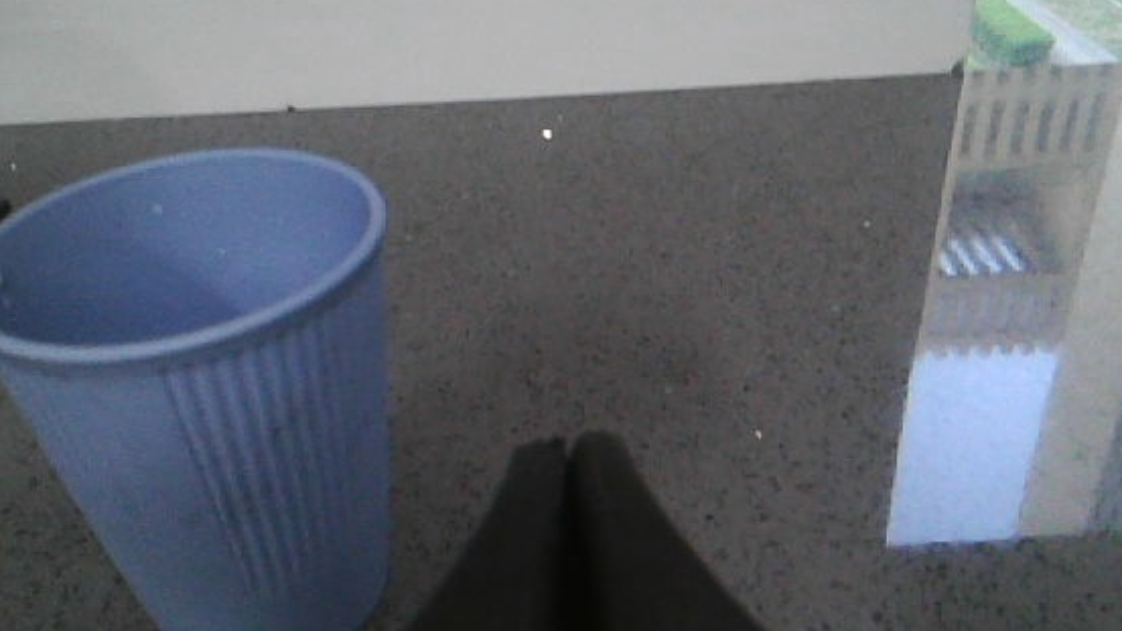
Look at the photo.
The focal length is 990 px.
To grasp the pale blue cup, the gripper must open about 0.072m.
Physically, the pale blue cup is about 0.117m in length.
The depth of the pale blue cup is 0.175m.
